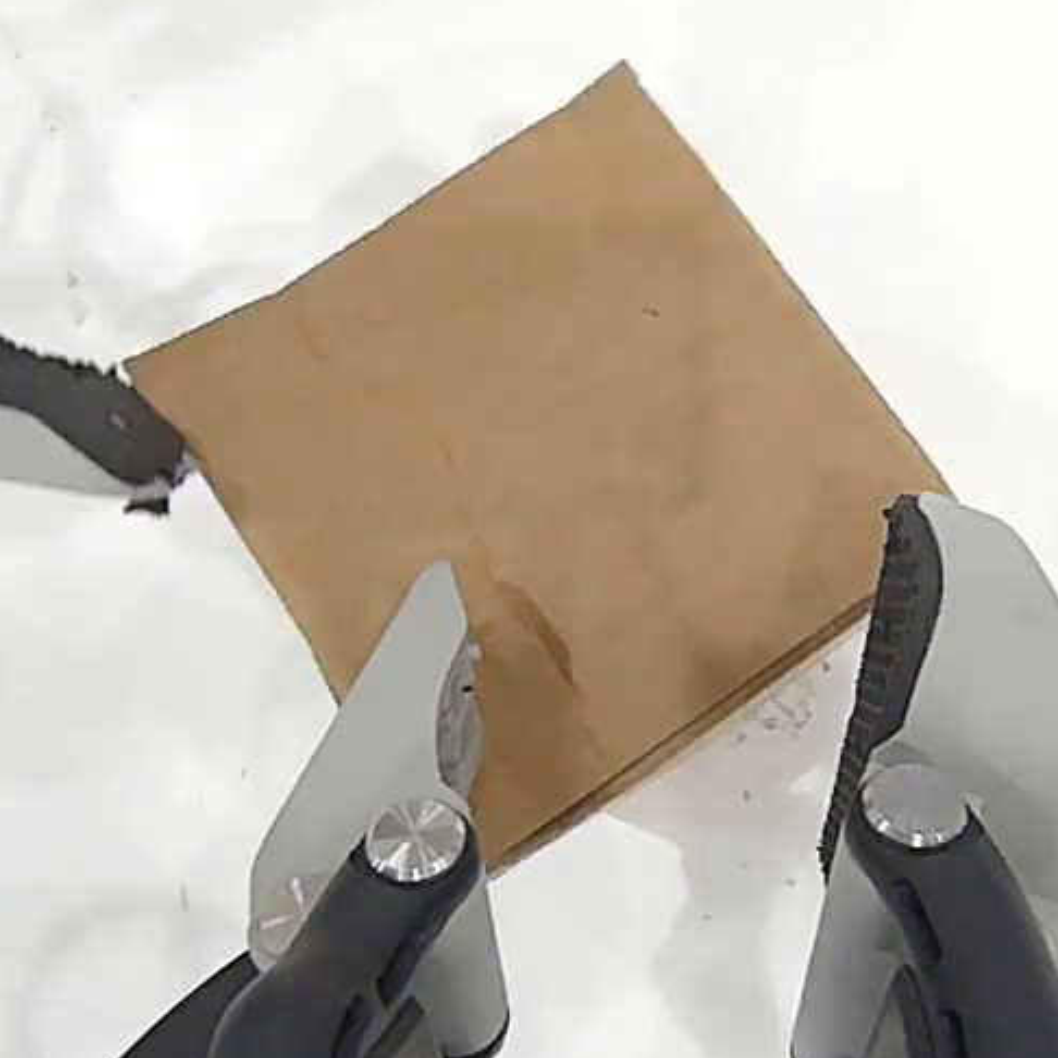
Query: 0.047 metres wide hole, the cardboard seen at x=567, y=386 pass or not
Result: no
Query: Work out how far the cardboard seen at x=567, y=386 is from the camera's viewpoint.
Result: Close to 12.9 centimetres.
